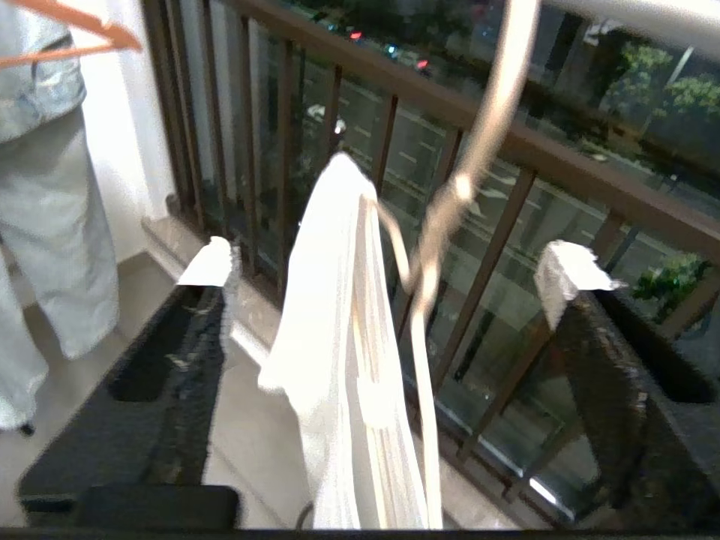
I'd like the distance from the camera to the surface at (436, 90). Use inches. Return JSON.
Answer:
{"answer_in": 26.5}
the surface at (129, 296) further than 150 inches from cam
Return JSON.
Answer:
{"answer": false}
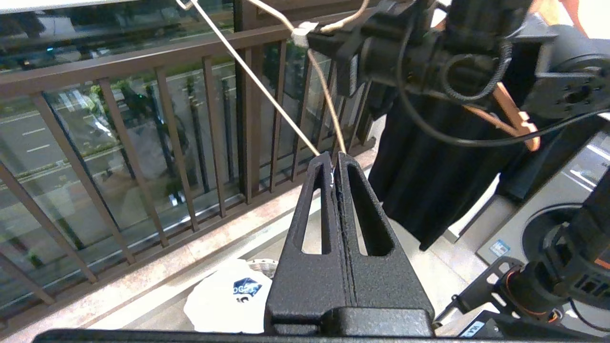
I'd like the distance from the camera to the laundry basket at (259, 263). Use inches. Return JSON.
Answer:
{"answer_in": 48.8}
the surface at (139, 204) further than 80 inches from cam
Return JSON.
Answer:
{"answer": false}
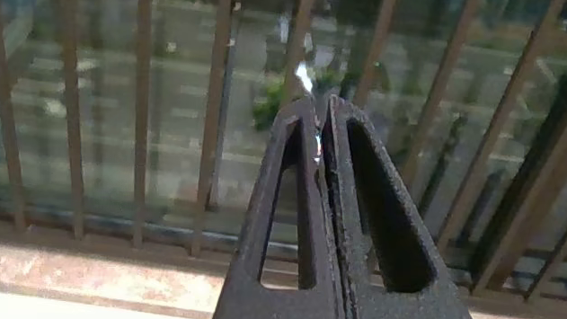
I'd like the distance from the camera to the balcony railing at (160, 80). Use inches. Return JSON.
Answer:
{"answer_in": 42.2}
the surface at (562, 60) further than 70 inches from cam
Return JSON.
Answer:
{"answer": false}
